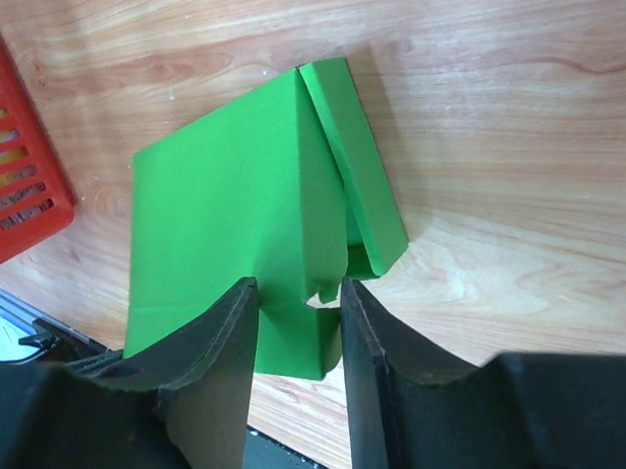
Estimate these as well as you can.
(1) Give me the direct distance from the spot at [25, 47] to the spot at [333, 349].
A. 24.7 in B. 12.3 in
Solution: B
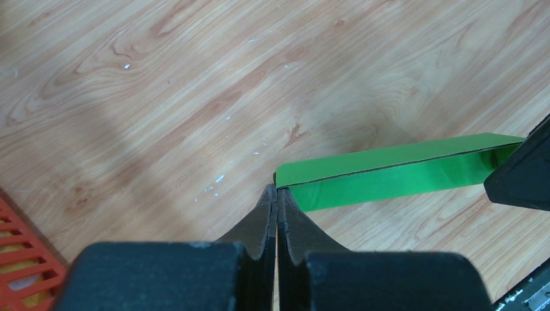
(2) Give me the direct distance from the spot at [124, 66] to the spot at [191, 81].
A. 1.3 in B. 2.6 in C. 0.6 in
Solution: B
